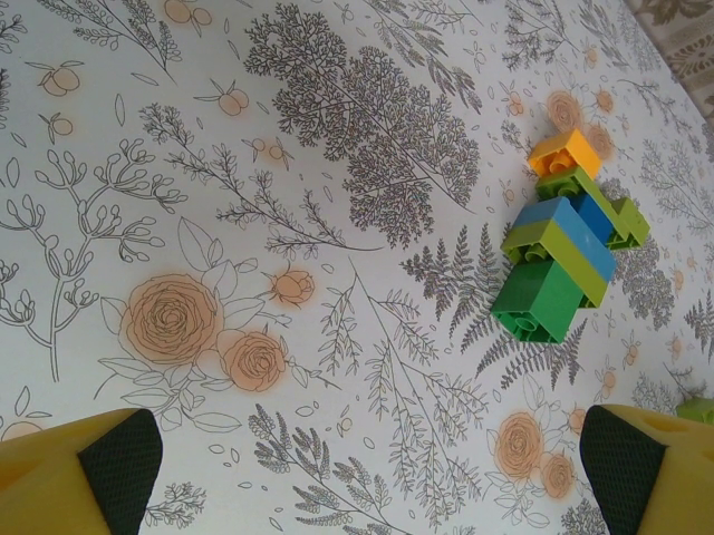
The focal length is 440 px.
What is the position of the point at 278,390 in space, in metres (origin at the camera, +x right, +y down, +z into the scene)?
(-0.039, 0.057, 0.204)

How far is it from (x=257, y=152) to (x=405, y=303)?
111 millimetres

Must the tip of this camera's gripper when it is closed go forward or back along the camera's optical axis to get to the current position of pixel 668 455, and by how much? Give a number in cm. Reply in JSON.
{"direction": "back", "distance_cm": 2.6}

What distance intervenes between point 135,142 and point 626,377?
356mm

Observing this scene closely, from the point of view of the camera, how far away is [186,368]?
0.612ft

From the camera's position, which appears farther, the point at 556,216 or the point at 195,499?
the point at 556,216

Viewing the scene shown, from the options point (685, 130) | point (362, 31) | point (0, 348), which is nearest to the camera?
point (0, 348)

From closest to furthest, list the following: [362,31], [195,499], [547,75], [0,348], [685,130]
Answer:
[0,348] < [195,499] < [362,31] < [547,75] < [685,130]

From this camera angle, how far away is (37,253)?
16.6 cm

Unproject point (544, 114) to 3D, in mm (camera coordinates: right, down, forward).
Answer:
(134, -112, 314)

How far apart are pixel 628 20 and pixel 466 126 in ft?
0.778

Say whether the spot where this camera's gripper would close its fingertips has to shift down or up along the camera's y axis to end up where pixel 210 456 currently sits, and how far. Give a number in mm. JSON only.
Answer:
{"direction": "down", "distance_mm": 47}

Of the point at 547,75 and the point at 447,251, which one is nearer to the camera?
the point at 447,251

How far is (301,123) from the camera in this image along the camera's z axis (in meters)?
0.224

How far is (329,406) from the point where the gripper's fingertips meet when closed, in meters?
0.127

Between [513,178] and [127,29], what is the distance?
0.234m

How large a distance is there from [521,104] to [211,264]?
9.42 inches

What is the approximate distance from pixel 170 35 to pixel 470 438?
0.262 m

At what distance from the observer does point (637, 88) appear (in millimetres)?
376

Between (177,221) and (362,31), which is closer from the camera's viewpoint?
(177,221)

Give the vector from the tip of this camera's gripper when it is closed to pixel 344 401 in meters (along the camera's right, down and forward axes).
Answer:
(-0.010, 0.033, 0.125)

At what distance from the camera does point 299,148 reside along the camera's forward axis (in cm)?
22.2

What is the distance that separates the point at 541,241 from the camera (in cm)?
25.2

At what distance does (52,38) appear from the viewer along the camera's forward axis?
0.177m

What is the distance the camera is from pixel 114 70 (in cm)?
18.6

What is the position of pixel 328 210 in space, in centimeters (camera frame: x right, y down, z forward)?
(-1.7, -3.0, 22.6)

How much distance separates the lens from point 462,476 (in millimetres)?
246
